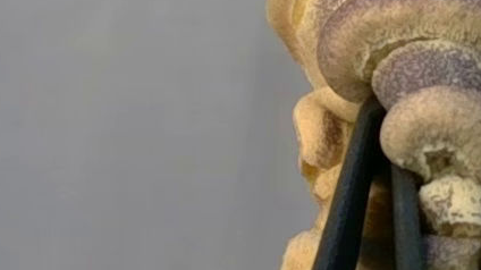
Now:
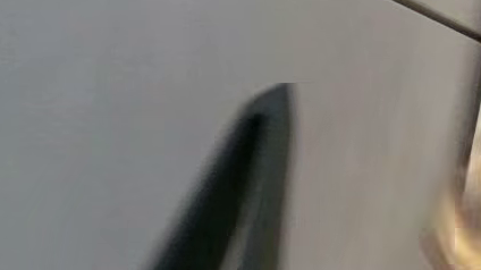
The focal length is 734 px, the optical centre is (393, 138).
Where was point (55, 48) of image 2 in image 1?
[79, 17]
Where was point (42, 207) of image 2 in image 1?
[68, 166]
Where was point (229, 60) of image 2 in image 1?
[242, 30]
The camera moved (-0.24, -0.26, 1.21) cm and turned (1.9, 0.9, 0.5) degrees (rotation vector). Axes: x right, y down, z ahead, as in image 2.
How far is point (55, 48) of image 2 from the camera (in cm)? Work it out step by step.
Same point in image 1: (79, 17)
Lens distortion: small
Without the rotation = (79, 17) rotated by (-1.9, -0.9, -0.5) degrees = (66, 44)
Shift in x = 66 - 55 = 11 px
Pixels from centre = 66 - 393 = -327 px
Depth = (focal length * move right - pixels from centre * move ahead) / shift = (734 * (-0.24) - (-327) * 1.21) / 11 = (-176.16 - (-395.67)) / 11 = 219.51 / 11 = 20.0 cm
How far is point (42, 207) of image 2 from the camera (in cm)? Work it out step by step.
Same point in image 1: (68, 166)
Lens distortion: small
Without the rotation = (68, 166) rotated by (-1.9, -0.9, -0.5) degrees = (54, 194)
Shift in y = 194 - 207 = -13 px
Pixels from centre = 194 - 138 = 56 px
Depth = (focal length * move down - pixels from centre * move ahead) / shift = (734 * (-0.26) - 56 * 1.21) / (-13) = (-190.84 - 67.76) / (-13) = -258.6 / (-13) = 19.9 cm
